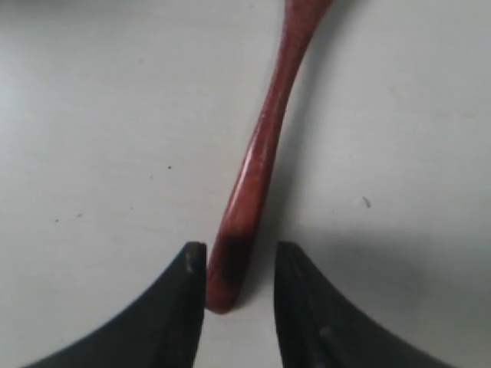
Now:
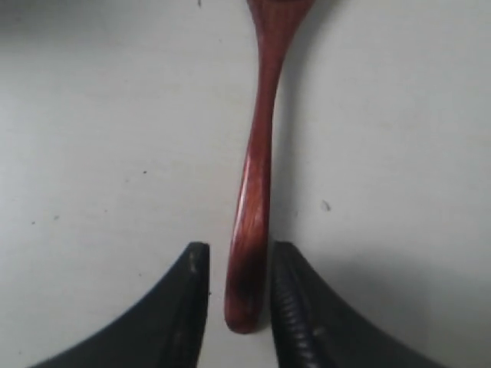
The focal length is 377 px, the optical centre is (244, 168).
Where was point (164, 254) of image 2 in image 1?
hidden
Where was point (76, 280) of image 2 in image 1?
[108, 275]
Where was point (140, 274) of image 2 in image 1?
hidden
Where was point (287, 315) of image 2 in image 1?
on the gripper
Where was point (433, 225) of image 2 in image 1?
[477, 222]
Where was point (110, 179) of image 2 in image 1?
[133, 175]
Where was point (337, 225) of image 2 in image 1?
[376, 222]
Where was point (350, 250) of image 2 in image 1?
[387, 247]
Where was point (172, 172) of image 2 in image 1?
[199, 166]
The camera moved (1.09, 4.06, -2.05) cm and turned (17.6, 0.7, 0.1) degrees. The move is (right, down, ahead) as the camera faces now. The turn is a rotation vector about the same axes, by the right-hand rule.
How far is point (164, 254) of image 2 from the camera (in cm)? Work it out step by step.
Same point in image 1: hidden, so can't triangulate
Depth by eye ≈ 15.0 cm
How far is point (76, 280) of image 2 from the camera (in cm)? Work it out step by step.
Same point in image 1: (108, 275)
Lens distortion: small
Corrected for the turn = (108, 275) rotated by (-17.6, -0.7, -0.1) degrees = (82, 418)
Parallax in y = 418 − 280 = 138 px
Pixels from centre = 418 − 168 = 250 px
Depth = (focal length × move down − pixels from centre × move ahead) ÷ parallax = (377 × 4.06 − 250 × (-2.05)) ÷ 138 = (1530.62 − (-512.5)) ÷ 138 = 2043.12 ÷ 138 = 14.8 cm
